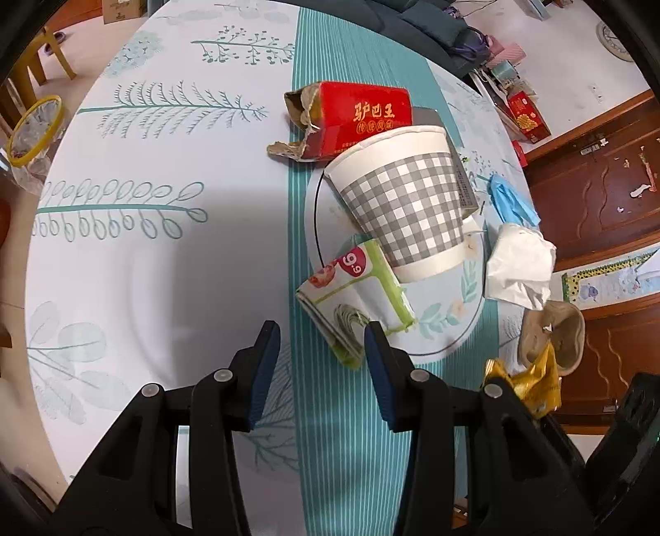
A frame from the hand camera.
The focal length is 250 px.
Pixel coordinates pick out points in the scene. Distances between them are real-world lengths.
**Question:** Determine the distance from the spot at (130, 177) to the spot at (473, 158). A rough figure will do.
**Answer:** ~356 millimetres.

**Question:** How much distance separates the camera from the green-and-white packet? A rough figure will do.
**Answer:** ~138 millimetres.

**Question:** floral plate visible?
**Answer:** Yes.

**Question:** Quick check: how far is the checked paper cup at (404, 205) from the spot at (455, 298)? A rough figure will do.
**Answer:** ~114 millimetres.

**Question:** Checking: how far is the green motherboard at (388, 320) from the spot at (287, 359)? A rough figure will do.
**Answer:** Not visible.

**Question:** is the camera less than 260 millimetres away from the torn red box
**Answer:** Yes.

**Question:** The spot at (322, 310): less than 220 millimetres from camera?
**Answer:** Yes.

